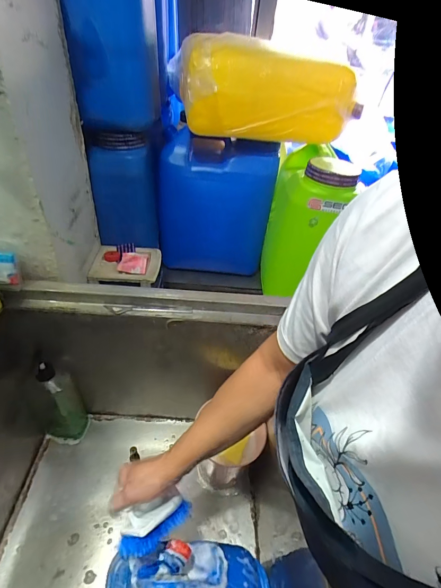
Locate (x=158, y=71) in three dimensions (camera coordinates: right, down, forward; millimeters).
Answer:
(-170, -612, 876)

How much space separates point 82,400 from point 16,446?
18.7 cm

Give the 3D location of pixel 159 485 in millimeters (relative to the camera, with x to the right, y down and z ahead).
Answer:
(-85, 267, 444)

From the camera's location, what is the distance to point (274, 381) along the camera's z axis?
0.416m

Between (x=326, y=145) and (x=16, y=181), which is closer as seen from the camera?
(x=16, y=181)

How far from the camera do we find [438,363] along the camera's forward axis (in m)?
0.187

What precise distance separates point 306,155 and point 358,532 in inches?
37.25

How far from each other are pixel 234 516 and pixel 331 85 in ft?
3.231

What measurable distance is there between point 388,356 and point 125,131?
0.763 meters

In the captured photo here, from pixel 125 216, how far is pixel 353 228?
74.0cm

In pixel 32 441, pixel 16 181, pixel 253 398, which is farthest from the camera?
pixel 32 441

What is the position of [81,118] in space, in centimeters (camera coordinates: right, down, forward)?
(-30.1, -37.9, 69.0)

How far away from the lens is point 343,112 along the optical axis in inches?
29.88

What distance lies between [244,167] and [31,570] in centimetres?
102.0

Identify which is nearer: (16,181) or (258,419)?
(258,419)

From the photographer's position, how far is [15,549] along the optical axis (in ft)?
2.103

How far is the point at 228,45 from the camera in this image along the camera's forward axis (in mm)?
661

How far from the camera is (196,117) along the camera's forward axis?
699mm

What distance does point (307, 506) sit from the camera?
23.7cm

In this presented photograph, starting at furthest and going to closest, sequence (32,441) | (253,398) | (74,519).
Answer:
(32,441) > (74,519) > (253,398)

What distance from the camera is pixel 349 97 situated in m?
0.742

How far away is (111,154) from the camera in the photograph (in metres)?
0.781

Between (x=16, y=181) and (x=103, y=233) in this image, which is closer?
(x=16, y=181)
